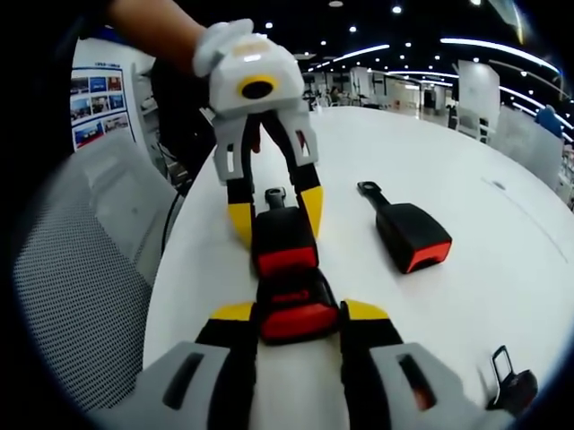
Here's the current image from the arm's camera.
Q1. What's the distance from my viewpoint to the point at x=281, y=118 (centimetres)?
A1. 15.6 centimetres

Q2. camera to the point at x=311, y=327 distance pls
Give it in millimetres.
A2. 98 millimetres

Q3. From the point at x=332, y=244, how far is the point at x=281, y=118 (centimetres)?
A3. 12.7 centimetres

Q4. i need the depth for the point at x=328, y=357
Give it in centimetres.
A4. 9.5 centimetres

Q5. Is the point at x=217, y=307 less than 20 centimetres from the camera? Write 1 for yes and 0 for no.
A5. 1

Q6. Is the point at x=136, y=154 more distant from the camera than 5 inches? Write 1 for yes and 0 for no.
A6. 1

